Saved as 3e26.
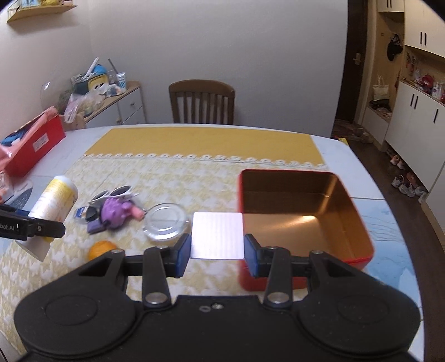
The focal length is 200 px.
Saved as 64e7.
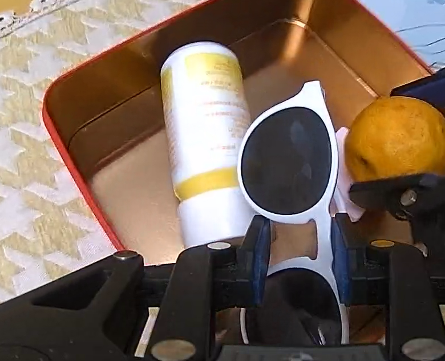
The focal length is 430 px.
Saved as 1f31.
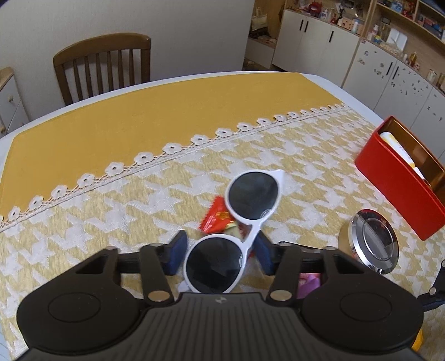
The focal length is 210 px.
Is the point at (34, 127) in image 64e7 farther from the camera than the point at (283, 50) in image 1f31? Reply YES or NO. NO
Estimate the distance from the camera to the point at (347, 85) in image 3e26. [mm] 2176 mm
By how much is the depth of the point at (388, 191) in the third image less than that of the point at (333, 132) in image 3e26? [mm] 1953 mm
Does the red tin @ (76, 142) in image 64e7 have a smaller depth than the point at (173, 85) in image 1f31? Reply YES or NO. YES
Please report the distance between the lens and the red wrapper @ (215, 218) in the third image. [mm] 163 mm
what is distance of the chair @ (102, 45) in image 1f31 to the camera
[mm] 592 mm
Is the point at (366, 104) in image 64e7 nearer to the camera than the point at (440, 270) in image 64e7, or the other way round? the point at (440, 270) in image 64e7
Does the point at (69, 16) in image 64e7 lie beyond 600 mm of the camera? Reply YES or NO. NO
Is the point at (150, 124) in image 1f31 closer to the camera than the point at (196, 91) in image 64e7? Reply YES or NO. NO
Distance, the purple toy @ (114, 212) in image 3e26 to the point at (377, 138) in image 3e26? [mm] 2865 mm
